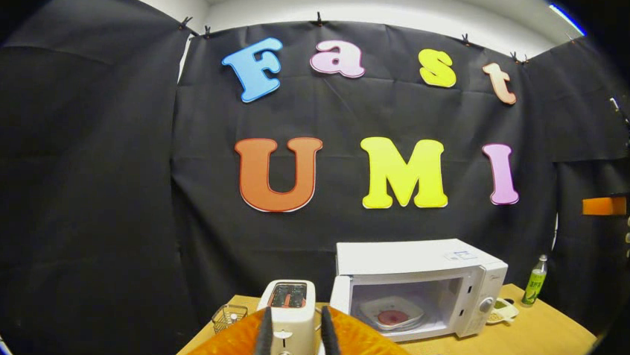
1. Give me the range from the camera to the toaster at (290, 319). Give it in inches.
Somewhere near 14.6 in.
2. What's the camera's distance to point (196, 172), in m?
About 0.818 m from the camera.
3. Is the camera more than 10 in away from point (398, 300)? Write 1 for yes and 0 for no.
1
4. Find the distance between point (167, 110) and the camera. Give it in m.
Roughly 0.781 m from the viewpoint.
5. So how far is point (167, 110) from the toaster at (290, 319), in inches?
Just about 36.1 in.
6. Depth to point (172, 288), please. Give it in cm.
That's 68.3 cm.
